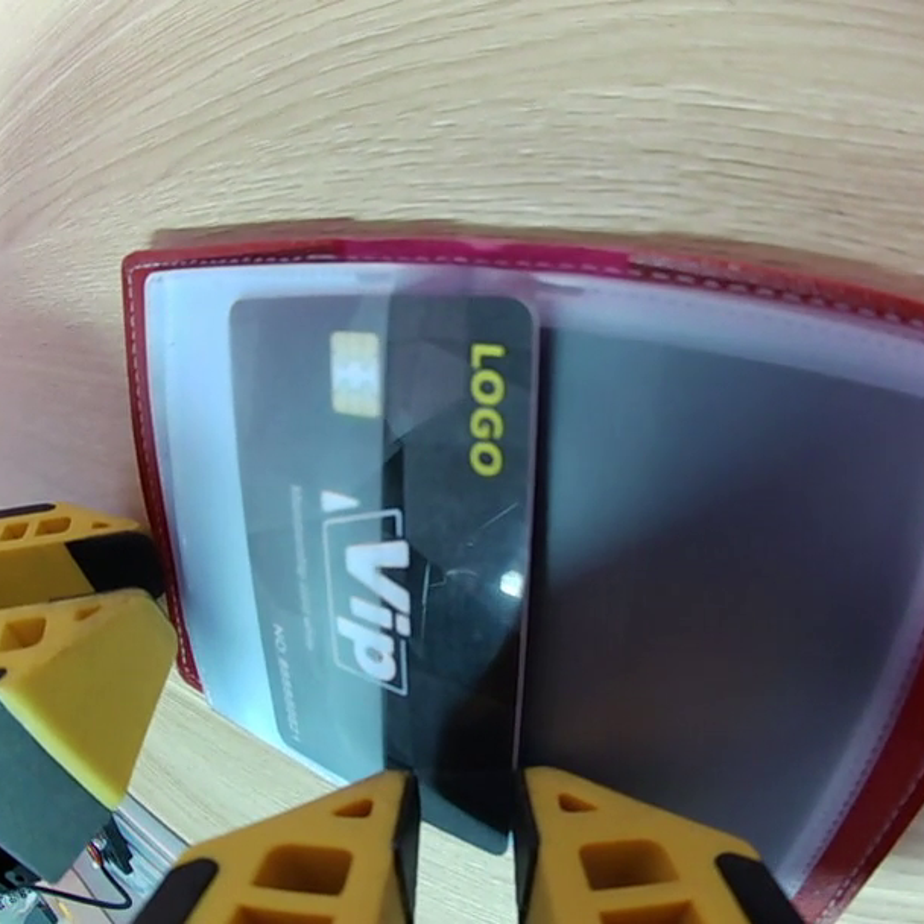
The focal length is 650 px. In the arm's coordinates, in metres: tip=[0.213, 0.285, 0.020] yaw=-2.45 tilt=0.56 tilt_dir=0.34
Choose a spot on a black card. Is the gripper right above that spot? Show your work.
Black card: pixel (438, 502)
Going straight down, the gripper lands at: (487, 777)
Error right in the picture ≈ -0.008 m
Error up in the picture ≈ 0.045 m
Picture right, in the arm's axes = (cos(yaw), sin(yaw)) = (cos(-2.45), sin(-2.45)) = (-0.770, -0.638)
Picture up, in the arm's axes = (-sin(yaw), cos(yaw)) = (0.638, -0.770)
Move = error right * picture right + error up * picture up = -0.008 * (-0.770, -0.638) + 0.045 * (0.638, -0.770) = (0.035, -0.030) m
Target = tip + move = (0.213, 0.285) + (0.035, -0.030) = (0.248, 0.255) m
Distance to move = sqrt(0.035^2 + (-0.030)^2) = 0.046 m
Lined up (within 0.02 m)? 0.046 >= 0.02, so no
